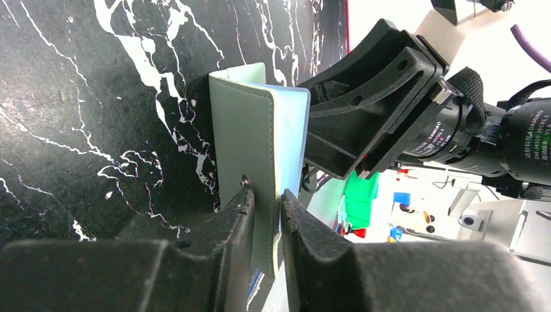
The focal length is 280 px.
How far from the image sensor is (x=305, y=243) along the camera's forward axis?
75 millimetres

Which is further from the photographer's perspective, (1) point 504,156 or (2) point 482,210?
(2) point 482,210

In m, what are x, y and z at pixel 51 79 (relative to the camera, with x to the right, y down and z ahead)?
(-0.079, -0.029, 0.100)

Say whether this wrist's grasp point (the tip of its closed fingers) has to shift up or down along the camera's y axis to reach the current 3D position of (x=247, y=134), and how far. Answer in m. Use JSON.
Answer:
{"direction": "up", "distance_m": 0.030}

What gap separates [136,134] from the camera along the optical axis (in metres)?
0.14

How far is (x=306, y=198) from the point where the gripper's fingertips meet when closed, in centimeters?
29.6

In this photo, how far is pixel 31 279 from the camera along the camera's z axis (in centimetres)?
3.1

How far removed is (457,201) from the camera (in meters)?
0.81

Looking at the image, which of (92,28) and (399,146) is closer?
(92,28)

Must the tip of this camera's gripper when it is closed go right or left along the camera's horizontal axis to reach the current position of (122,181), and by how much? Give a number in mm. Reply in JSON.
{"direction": "left", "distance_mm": 69}

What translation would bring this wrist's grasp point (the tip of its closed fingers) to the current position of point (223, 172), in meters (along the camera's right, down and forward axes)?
(-0.028, -0.009, 0.033)

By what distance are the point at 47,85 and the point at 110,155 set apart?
1.46 inches

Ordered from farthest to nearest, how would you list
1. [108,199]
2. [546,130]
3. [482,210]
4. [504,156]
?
1. [482,210]
2. [504,156]
3. [546,130]
4. [108,199]

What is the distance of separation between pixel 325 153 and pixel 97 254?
19.7 centimetres

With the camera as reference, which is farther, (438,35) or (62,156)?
(438,35)

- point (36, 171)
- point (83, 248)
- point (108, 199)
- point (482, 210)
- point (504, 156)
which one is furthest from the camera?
point (482, 210)

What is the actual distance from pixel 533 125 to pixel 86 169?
0.25m

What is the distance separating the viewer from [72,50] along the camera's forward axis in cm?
10.5

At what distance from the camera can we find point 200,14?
16.5 cm

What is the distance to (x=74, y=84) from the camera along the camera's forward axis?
0.11 metres

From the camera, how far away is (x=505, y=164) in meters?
0.20

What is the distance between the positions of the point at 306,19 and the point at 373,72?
0.16m

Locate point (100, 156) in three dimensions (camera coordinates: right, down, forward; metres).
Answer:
(-0.074, -0.001, 0.122)

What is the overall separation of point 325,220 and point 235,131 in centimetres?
49.2

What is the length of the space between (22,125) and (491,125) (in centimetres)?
26.8

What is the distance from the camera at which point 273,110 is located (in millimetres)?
118

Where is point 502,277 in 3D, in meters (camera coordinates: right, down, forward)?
(0.026, 0.013, 0.031)
